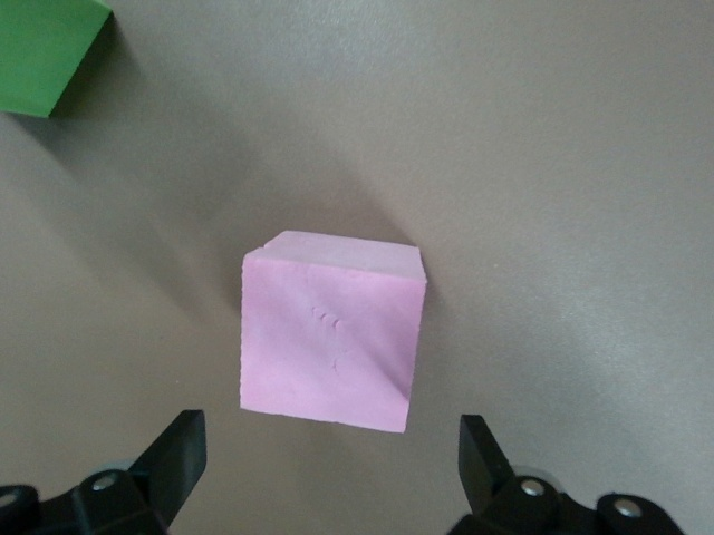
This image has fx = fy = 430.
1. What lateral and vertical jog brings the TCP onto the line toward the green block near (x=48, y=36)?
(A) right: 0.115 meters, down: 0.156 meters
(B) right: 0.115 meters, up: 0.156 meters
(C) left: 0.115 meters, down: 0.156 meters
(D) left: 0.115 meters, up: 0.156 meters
D
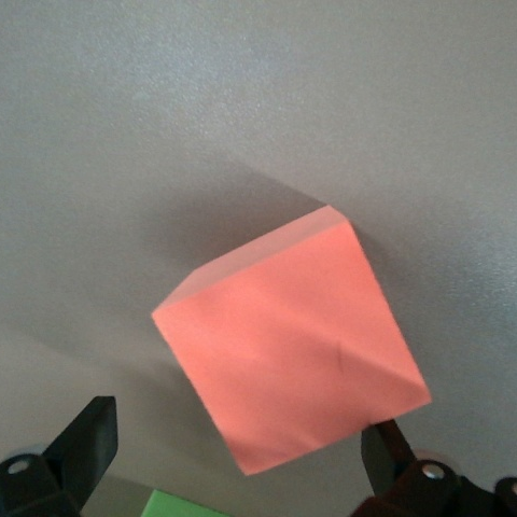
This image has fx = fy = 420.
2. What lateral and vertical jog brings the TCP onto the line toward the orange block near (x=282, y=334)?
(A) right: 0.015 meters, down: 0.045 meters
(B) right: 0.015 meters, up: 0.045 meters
B
